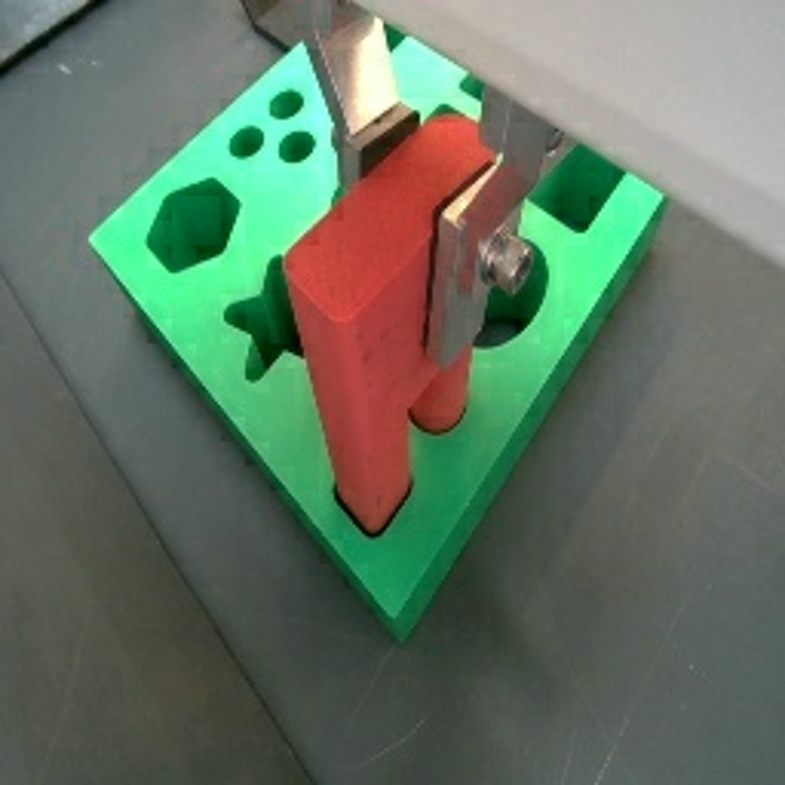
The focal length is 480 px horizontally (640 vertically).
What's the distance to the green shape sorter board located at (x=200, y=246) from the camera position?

305 millimetres

